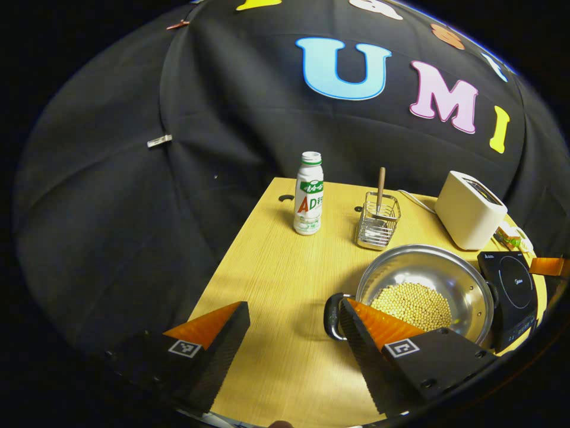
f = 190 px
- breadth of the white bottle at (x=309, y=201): 55 mm
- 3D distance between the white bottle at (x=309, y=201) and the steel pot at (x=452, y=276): 349 mm
